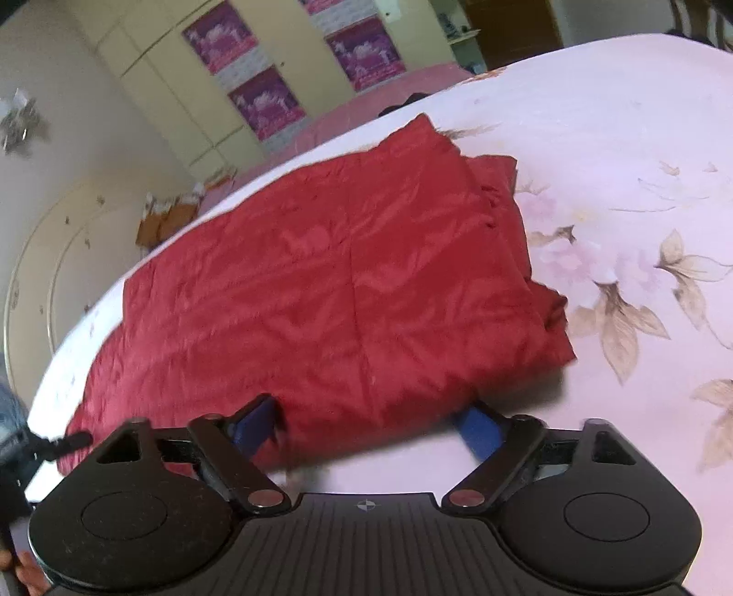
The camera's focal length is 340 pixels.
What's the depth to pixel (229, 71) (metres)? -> ~1.633 metres.
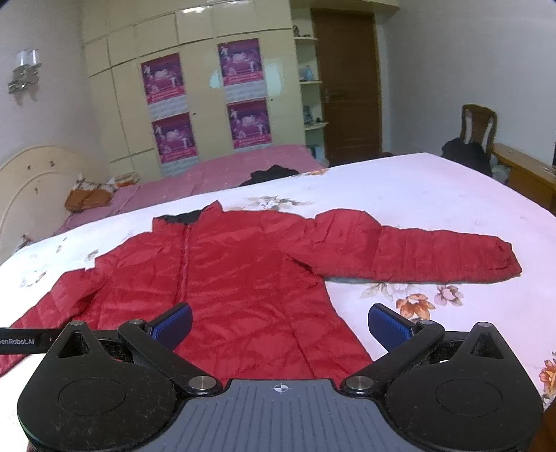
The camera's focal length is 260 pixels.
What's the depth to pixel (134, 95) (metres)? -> ~1.988 metres.
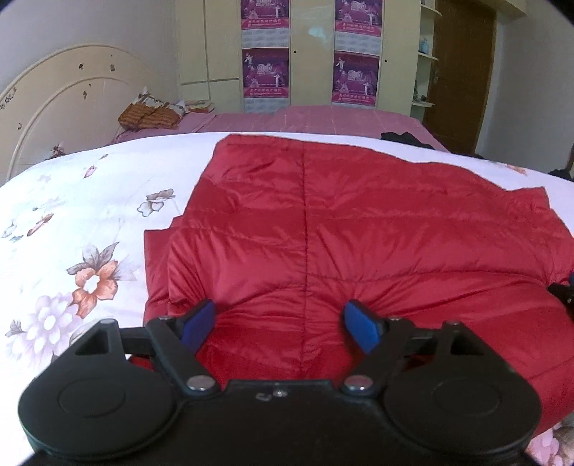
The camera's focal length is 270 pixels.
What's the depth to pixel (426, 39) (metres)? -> ~1.678 metres.
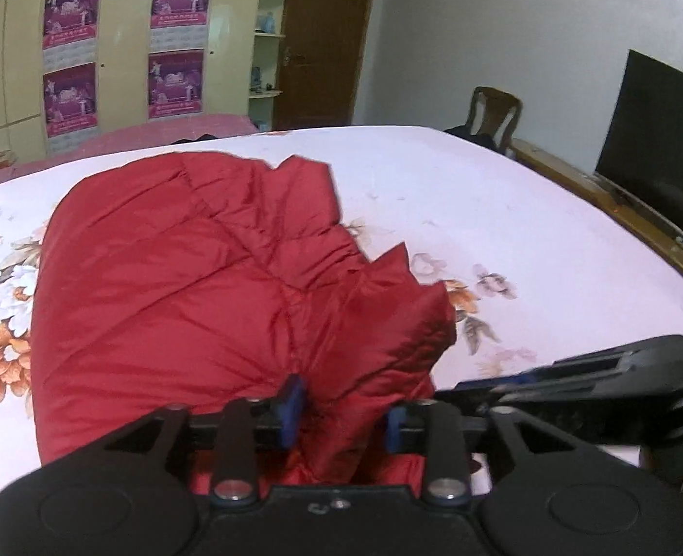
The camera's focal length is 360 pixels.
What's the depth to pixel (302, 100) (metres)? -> ~2.833 metres.
